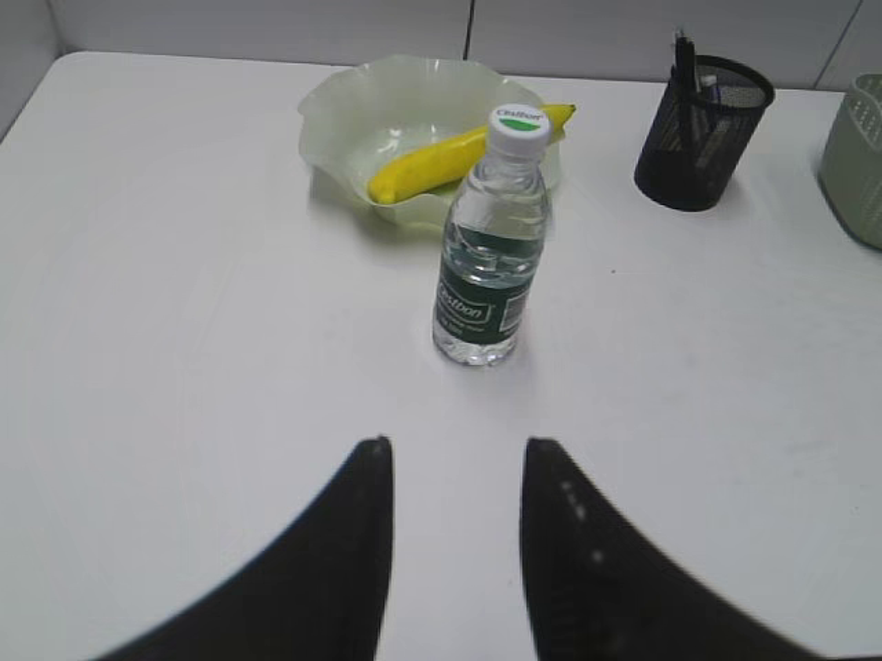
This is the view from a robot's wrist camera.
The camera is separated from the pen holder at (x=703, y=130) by 0.534 metres.
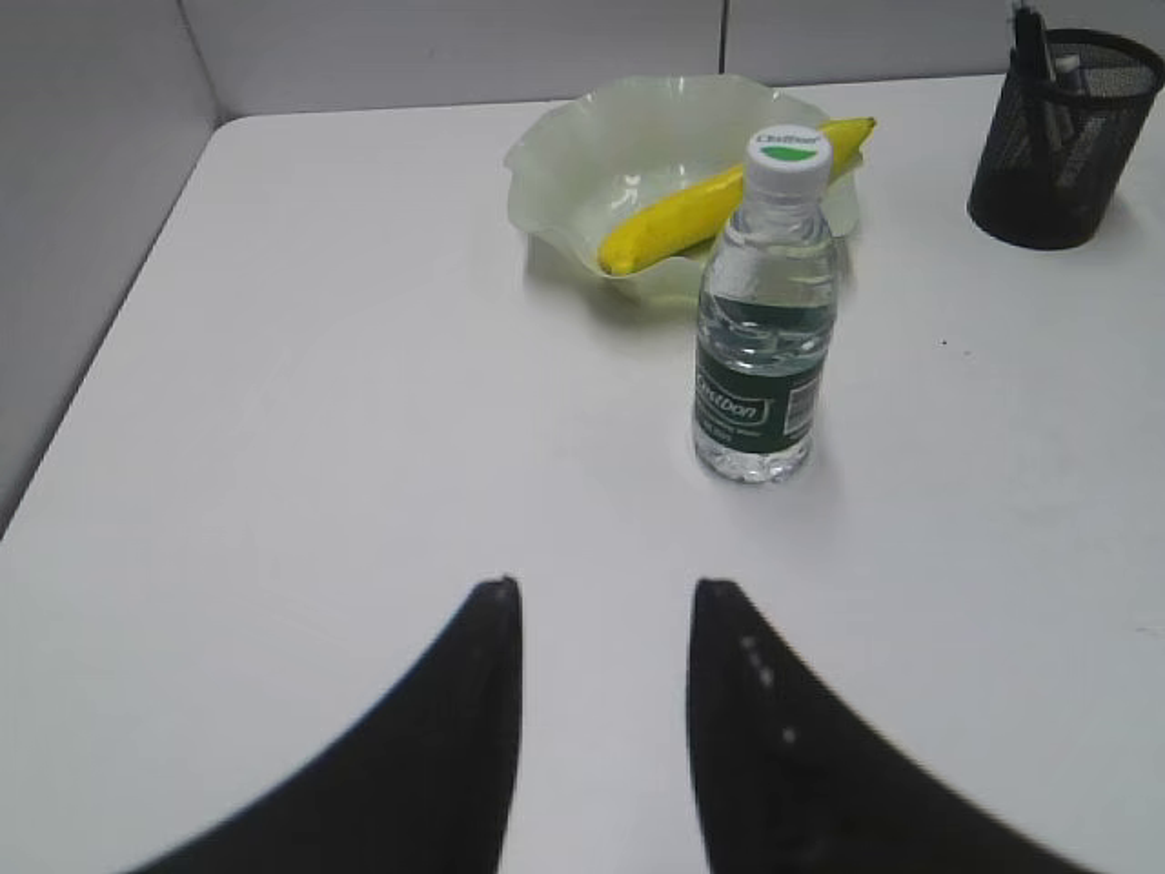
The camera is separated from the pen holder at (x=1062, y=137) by 0.502 metres.
